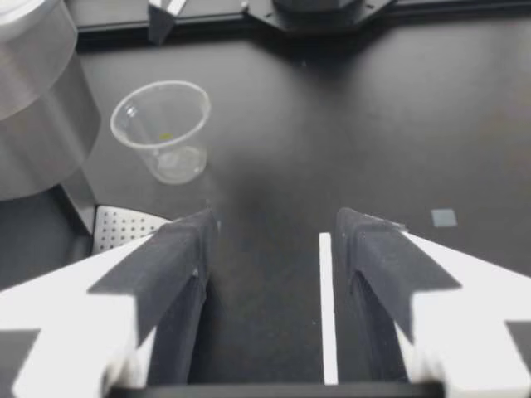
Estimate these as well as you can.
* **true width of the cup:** 8.4 centimetres
